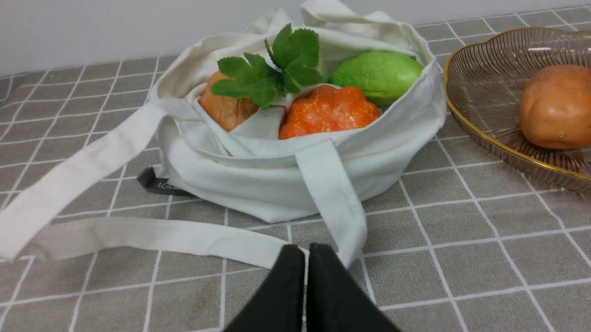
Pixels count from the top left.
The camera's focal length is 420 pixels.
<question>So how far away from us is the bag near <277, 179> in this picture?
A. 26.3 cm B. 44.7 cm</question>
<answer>A.</answer>
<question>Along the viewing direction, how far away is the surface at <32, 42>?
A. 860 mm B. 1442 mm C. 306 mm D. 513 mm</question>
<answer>D.</answer>
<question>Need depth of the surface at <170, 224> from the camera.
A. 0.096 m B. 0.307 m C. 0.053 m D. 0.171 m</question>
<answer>B.</answer>
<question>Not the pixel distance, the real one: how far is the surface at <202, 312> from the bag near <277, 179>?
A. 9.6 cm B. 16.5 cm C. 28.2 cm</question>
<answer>A.</answer>
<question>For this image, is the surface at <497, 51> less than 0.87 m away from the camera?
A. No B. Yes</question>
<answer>B.</answer>
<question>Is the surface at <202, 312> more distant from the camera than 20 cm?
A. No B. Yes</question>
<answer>B.</answer>
